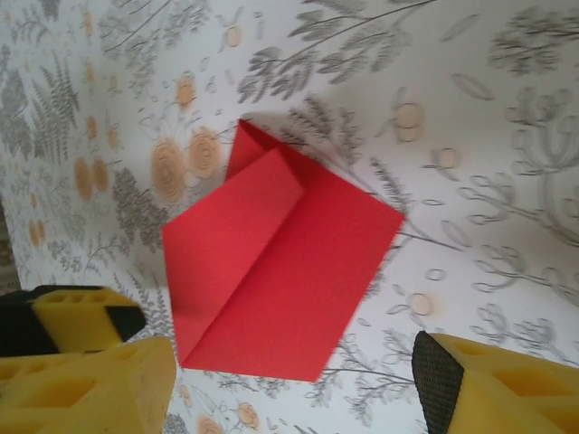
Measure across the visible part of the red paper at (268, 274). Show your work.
Real span ~ 9.8 cm
Edge pixels: (173, 220), (349, 320)
Span in pixels = sqrt((349 - 173)**2 + (320 - 220)**2) = 202 px
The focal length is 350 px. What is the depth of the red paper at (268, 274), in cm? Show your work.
Depth = focal length * real span / span in pixels = 350 * 9.8 / 202 = 17.0 cm
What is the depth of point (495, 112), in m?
0.106
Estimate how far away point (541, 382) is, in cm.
6.8
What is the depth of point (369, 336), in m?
0.150
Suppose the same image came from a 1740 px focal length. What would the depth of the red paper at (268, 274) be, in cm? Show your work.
Depth = focal length * real span / span in pixels = 1740 * 9.8 / 202 = 84.4 cm
